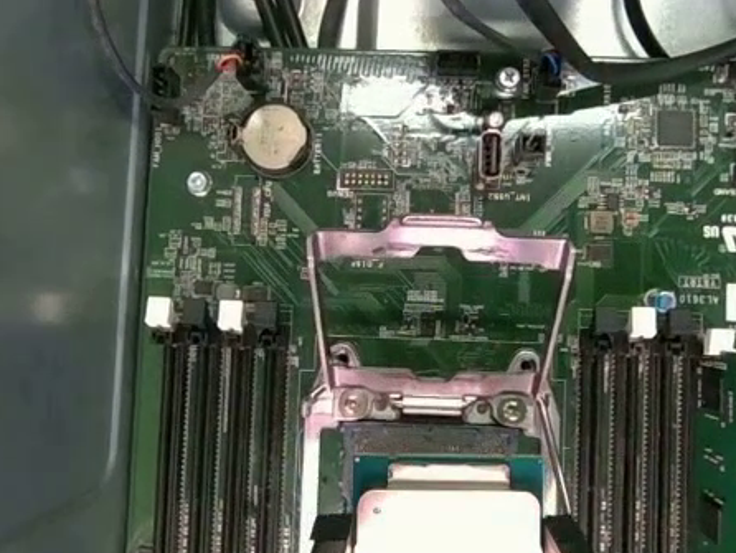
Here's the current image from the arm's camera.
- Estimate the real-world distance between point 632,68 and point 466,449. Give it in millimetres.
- I'd say 118 mm.
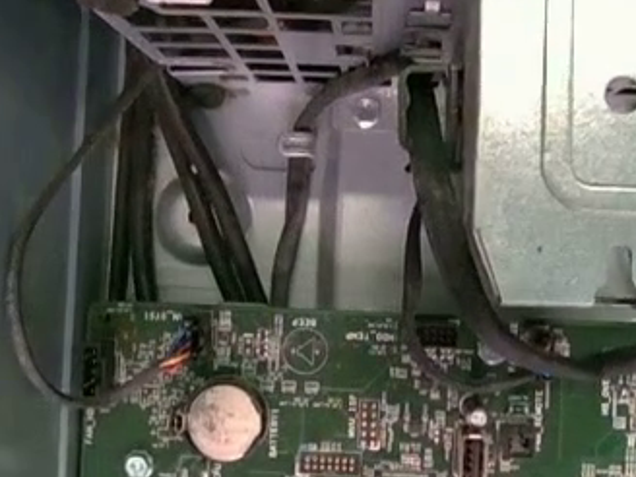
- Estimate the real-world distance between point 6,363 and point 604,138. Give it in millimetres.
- I'd say 135 mm.
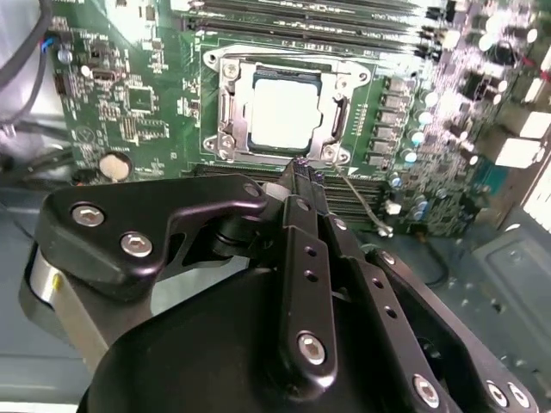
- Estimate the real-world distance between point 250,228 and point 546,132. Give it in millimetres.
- I'd say 203 mm.
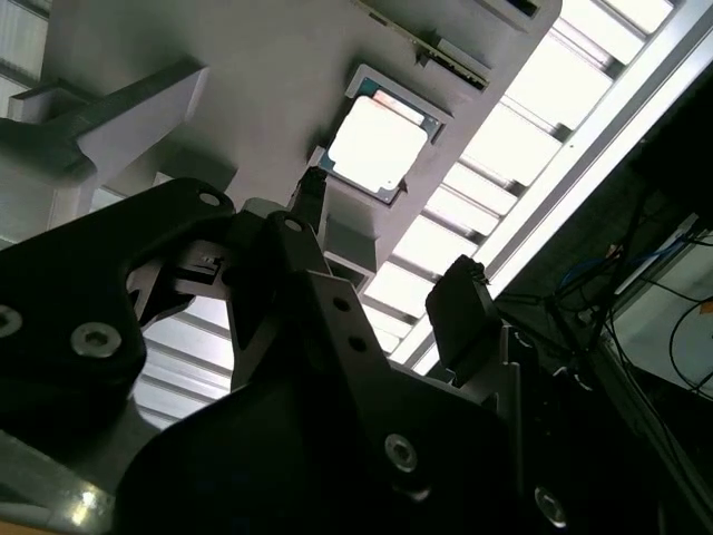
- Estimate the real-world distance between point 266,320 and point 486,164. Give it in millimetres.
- I'd say 206 mm.
